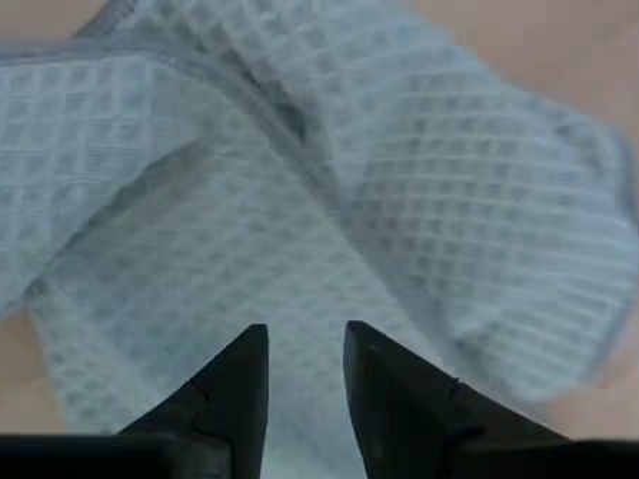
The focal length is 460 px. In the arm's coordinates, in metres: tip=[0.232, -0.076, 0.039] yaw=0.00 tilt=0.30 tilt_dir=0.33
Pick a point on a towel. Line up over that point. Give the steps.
Towel: pixel (220, 215)
Going straight down, the gripper lands at: (256, 300)
Gap right in the image ≈ -0.010 m
Gap up in the image ≈ 0.026 m
Image right, in the arm's axes = (cos(yaw), sin(yaw)) = (cos(0.00), sin(0.00)) = (1.000, 0.000)
Image up, in the arm's axes = (-sin(yaw), cos(yaw)) = (0.000, 1.000)
Move = gap right * image right + gap up * image up = -0.010 * (1.000, 0.000) + 0.026 * (0.000, 1.000) = (-0.010, 0.026) m
New position = tip + move = (0.232, -0.076) + (-0.010, 0.026) = (0.222, -0.050) m
Distance to move = sqrt((-0.010)^2 + 0.026^2) = 0.028 m
Lined up before the move (within 0.02 m)? 0.028 >= 0.02, so no
